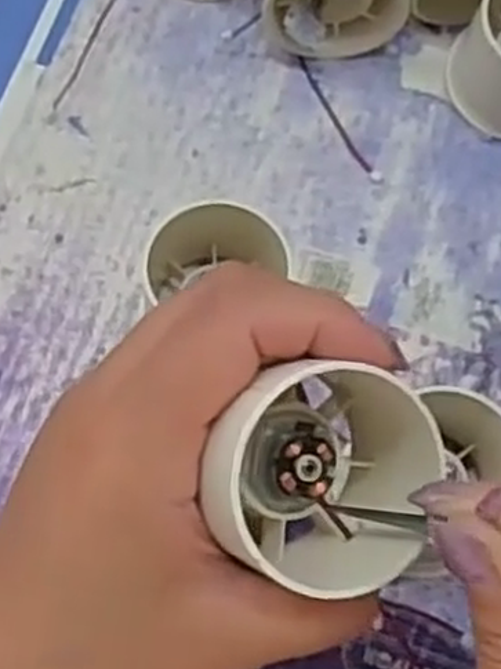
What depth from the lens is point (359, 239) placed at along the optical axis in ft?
1.327

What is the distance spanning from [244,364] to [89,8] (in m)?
0.265

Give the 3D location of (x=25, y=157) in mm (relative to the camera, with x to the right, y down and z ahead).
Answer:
(-92, -72, 413)

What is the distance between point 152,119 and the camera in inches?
16.54

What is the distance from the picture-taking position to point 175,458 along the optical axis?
0.732 feet

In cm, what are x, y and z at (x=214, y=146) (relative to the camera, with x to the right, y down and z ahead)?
(-1.5, -7.7, 41.8)

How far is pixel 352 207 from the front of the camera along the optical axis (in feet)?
1.343

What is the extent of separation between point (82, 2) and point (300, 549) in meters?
0.280

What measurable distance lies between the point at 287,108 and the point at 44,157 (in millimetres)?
102

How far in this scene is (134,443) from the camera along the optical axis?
0.223 m

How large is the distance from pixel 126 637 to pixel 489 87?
0.288 m

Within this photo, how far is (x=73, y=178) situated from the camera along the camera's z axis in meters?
0.411

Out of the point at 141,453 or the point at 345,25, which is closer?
the point at 141,453

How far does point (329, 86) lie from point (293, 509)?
23.3 centimetres

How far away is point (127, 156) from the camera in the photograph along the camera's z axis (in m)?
0.414

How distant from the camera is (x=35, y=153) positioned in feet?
1.357

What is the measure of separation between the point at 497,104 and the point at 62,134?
0.588 feet

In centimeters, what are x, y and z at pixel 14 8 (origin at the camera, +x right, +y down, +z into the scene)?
(-10.1, -14.0, 43.5)

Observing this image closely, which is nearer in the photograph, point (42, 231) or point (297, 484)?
point (297, 484)

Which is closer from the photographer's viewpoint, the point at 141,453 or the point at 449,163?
the point at 141,453

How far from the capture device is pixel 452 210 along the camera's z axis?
41.1cm
